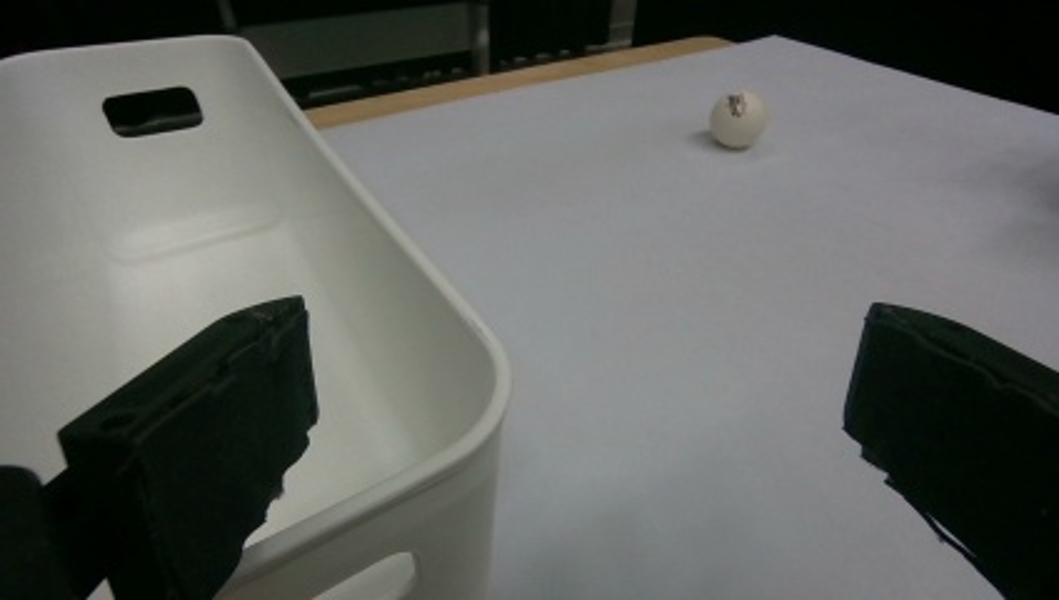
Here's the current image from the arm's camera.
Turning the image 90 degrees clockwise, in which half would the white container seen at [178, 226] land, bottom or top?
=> top
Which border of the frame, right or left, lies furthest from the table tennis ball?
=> left
